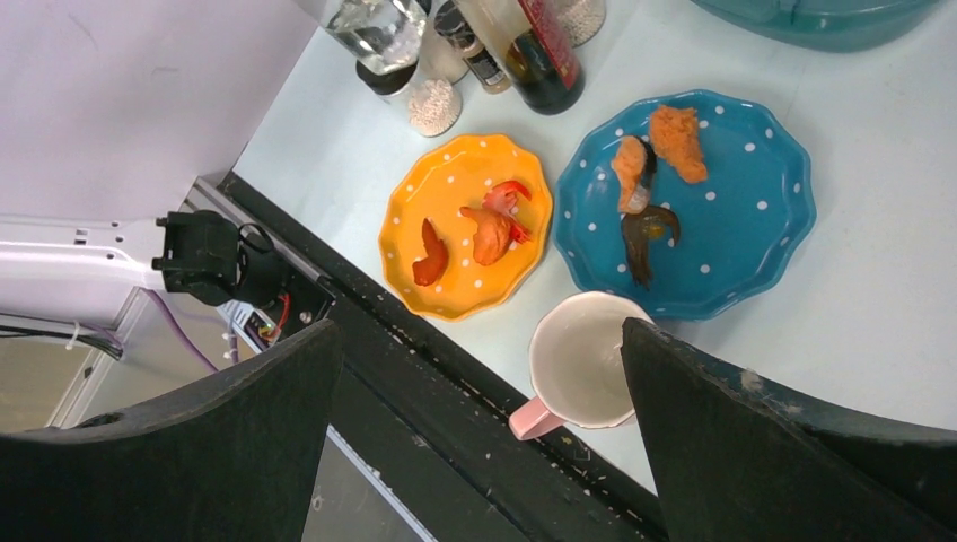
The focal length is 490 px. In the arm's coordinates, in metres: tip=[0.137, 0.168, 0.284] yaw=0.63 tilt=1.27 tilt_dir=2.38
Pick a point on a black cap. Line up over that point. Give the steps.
Black cap: pixel (387, 84)
Spot straight below the gripper: (652, 398)
Error right in the image ≈ -0.204 m
Error up in the image ≈ 0.306 m
Image right, in the arm's axes = (cos(yaw), sin(yaw)) = (cos(0.63), sin(0.63)) = (0.808, 0.589)
Image up, in the arm's axes = (-sin(yaw), cos(yaw)) = (-0.589, 0.808)
Move = error right × image right + error up × image up = -0.204 × (0.808, 0.589) + 0.306 × (-0.589, 0.808) = (-0.345, 0.127) m
Goal = tip + move = (0.137, 0.168) + (-0.345, 0.127) = (-0.208, 0.295) m
Distance to move = √((-0.345)² + 0.127²) = 0.368 m
Lined up already (within 0.02 m)? 0.368 ≥ 0.02, so no
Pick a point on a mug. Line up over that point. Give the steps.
Mug: pixel (579, 384)
Spot straight below the gripper: (652, 398)
Error right in the image ≈ -0.038 m
Error up in the image ≈ 0.007 m
Image right, in the arm's axes = (cos(yaw), sin(yaw)) = (cos(0.63), sin(0.63)) = (0.808, 0.589)
Image up, in the arm's axes = (-sin(yaw), cos(yaw)) = (-0.589, 0.808)
Move = error right × image right + error up × image up = -0.038 × (0.808, 0.589) + 0.007 × (-0.589, 0.808) = (-0.035, -0.017) m
Goal = tip + move = (0.137, 0.168) + (-0.035, -0.017) = (0.102, 0.151) m
Distance to move = √((-0.035)² + (-0.017)²) = 0.039 m
Lined up already (within 0.02 m)? 0.039 ≥ 0.02, so no
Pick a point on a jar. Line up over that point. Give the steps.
Jar: pixel (420, 95)
Spot straight below the gripper: (652, 398)
Error right in the image ≈ -0.197 m
Error up in the image ≈ 0.322 m
Image right, in the arm's axes = (cos(yaw), sin(yaw)) = (cos(0.63), sin(0.63)) = (0.808, 0.589)
Image up, in the arm's axes = (-sin(yaw), cos(yaw)) = (-0.589, 0.808)
Move = error right × image right + error up × image up = -0.197 × (0.808, 0.589) + 0.322 × (-0.589, 0.808) = (-0.349, 0.144) m
Goal = tip + move = (0.137, 0.168) + (-0.349, 0.144) = (-0.212, 0.312) m
Distance to move = √((-0.349)² + 0.144²) = 0.378 m
Lined up already (within 0.02 m)? 0.378 ≥ 0.02, so no
